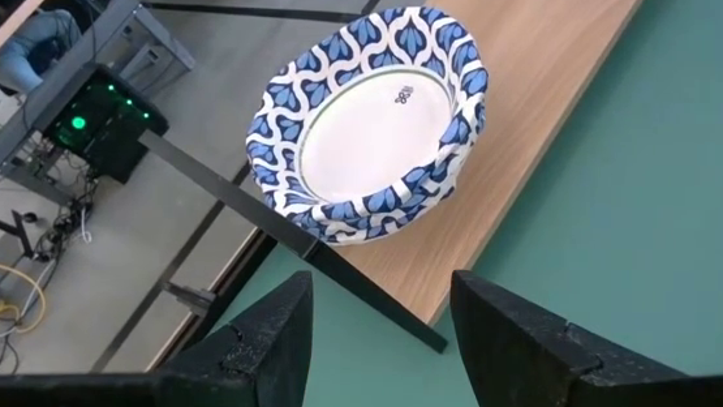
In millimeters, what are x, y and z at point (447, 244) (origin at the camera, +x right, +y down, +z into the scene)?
(60, 29, 299)

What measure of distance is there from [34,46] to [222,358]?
3.281m

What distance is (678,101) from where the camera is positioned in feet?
1.102

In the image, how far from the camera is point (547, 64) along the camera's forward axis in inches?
13.66

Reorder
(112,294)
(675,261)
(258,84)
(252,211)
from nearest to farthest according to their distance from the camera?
(252,211) < (675,261) < (112,294) < (258,84)

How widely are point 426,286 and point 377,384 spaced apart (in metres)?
0.090

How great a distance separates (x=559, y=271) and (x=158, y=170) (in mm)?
2493

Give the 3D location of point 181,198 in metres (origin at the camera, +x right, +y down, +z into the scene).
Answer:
(-0.934, -0.024, 2.148)

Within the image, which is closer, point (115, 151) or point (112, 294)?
point (112, 294)

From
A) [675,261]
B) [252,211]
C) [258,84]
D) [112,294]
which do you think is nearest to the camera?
[252,211]

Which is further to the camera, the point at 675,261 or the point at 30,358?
the point at 30,358

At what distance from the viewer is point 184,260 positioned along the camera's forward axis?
188.0 centimetres

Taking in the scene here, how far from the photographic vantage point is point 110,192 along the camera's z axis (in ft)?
8.311

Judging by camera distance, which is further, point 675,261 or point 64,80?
point 64,80

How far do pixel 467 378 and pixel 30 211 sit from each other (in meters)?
3.276

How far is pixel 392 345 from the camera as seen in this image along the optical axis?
0.326 metres

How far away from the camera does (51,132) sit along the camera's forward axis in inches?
89.47

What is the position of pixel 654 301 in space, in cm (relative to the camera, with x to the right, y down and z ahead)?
(18.4, 6.2, 26.9)

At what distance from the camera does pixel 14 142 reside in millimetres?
2300

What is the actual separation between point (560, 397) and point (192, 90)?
3.019 meters

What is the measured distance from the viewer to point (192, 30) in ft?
10.774

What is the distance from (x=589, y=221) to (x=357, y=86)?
8.28 inches

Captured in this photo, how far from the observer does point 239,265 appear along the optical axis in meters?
0.417
